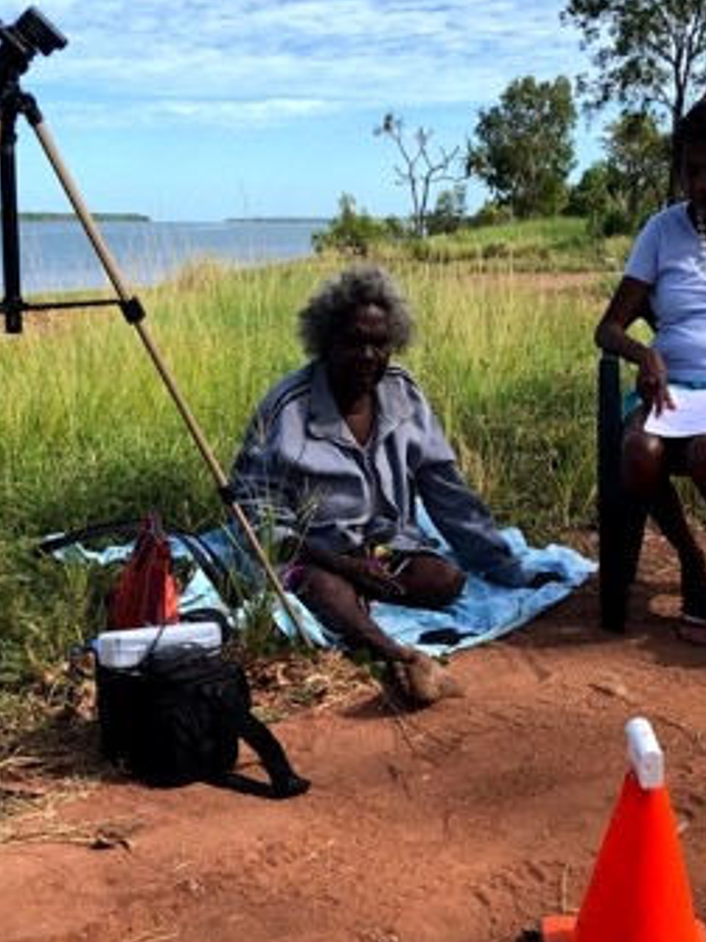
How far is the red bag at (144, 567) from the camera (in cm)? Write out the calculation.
Edge pixels: (145, 516), (153, 626)
Actual size ≈ 28.7 cm
Size in pixels = √((153 − 145)² + (626 − 516)²) = 110 px
Focal length ≈ 1230 px
Distance from the camera = focal length × actual size ÷ size in pixels = 1230 × 28.7 ÷ 110 = 320.9 cm
